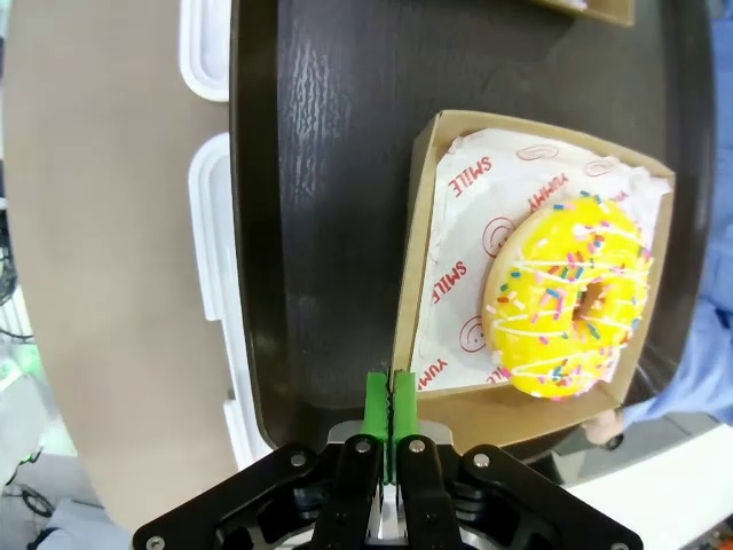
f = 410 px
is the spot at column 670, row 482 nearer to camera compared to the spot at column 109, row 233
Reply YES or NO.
NO

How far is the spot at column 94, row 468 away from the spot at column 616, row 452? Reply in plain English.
The real-world distance between the spot at column 94, row 468 and the spot at column 616, row 452 is approximately 91.4 centimetres.

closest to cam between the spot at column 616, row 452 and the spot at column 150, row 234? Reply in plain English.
Looking at the spot at column 616, row 452 and the spot at column 150, row 234, the camera sits closer to the spot at column 150, row 234.

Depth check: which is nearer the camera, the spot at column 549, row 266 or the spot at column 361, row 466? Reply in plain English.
The spot at column 549, row 266 and the spot at column 361, row 466 differ in depth, and the closer of them is the spot at column 361, row 466.

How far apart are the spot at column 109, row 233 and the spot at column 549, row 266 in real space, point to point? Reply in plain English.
A straight line from the spot at column 109, row 233 to the spot at column 549, row 266 would be 41.3 centimetres long.

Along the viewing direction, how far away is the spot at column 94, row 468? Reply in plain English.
The camera is separated from the spot at column 94, row 468 by 46.3 centimetres.

